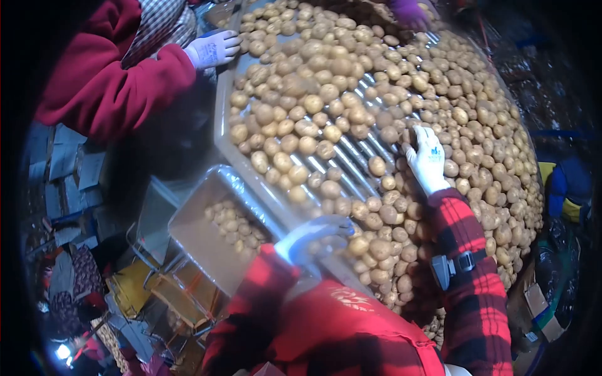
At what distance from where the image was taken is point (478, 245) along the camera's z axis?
0.238 metres

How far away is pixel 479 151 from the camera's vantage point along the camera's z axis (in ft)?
1.109

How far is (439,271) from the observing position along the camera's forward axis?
0.946ft

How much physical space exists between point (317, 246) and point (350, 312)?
0.518 ft

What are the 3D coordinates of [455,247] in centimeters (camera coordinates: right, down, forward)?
(25.1, 6.8, 27.1)

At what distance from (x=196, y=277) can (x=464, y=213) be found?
1015 millimetres

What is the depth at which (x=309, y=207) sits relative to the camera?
450 mm

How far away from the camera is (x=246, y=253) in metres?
0.681

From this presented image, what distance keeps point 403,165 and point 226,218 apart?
0.608 meters

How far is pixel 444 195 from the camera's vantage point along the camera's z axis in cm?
30.2

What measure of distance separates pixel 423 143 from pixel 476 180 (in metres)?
0.197

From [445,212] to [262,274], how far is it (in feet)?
1.203

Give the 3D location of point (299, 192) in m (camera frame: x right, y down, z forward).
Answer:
(-0.032, -0.038, 0.438)

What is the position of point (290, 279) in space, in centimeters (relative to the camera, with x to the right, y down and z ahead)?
(-4.7, 14.0, 36.7)

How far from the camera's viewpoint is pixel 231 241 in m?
0.662

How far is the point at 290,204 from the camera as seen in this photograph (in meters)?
0.451

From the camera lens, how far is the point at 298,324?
26.0 cm
